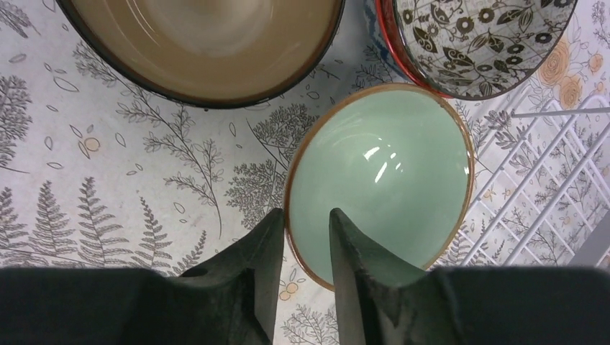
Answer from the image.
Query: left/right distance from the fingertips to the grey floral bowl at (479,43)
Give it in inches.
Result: right: 4.3
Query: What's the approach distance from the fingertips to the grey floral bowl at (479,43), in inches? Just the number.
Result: 4.3
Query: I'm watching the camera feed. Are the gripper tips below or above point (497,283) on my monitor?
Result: above
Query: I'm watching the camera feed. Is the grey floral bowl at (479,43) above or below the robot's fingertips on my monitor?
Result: above
